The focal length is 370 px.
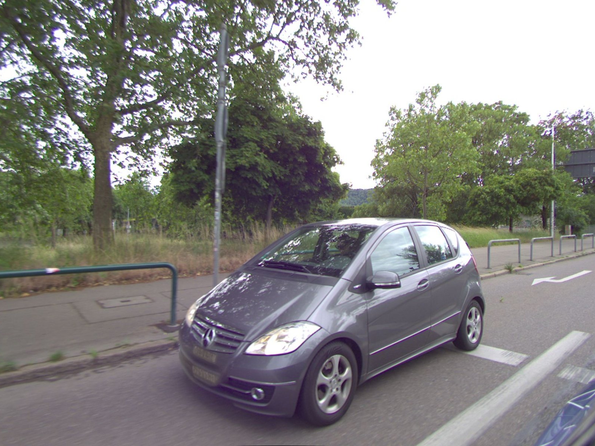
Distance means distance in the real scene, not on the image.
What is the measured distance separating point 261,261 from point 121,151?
507 inches

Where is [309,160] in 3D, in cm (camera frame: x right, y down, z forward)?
(39, -193, 1176)

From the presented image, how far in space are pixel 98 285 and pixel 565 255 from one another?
1832 centimetres

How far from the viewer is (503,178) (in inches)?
1081

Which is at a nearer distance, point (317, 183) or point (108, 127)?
point (108, 127)

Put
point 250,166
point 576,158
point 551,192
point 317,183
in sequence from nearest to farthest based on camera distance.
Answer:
point 250,166, point 317,183, point 551,192, point 576,158

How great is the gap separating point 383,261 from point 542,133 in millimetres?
38169

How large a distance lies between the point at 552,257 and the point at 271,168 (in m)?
12.8

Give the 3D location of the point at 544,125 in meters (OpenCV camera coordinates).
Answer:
(24.69, -9.47, 37.93)

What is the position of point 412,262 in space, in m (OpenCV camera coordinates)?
(1.30, 0.43, 4.25)

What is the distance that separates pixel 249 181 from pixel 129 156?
26.4 feet

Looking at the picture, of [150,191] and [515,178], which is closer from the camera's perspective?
[150,191]

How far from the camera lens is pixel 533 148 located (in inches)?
1409

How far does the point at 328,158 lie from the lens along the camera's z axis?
11092 millimetres

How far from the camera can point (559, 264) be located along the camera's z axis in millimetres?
14139

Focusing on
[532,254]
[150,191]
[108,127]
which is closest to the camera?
[108,127]

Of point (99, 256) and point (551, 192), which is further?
point (551, 192)

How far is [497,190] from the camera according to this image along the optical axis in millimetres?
27231

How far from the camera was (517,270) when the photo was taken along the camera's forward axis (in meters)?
12.1

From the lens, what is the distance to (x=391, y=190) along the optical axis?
35.3 meters

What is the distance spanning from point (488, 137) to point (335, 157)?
2700 centimetres

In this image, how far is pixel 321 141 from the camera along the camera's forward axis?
10.6m

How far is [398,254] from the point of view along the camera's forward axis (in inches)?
167
